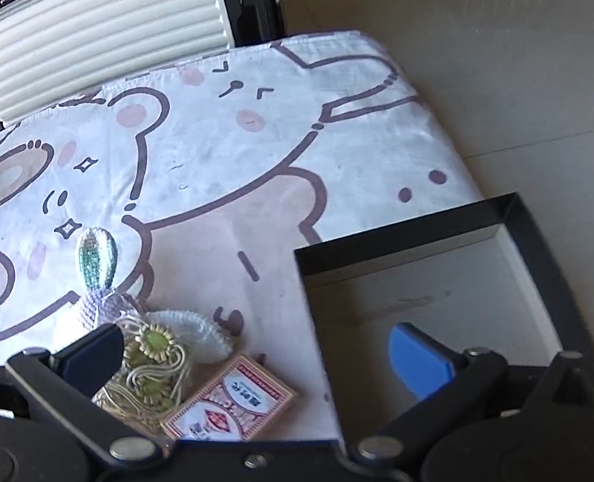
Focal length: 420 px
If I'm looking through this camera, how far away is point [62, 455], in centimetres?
Roughly 5 centimetres
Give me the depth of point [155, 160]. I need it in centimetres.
Roughly 47 centimetres
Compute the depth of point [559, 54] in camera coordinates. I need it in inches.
Roughly 30 inches
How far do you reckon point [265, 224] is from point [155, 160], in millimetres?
Roughly 170 millimetres
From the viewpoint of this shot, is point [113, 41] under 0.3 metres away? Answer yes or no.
No
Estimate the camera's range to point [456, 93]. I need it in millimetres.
Roughly 724 millimetres
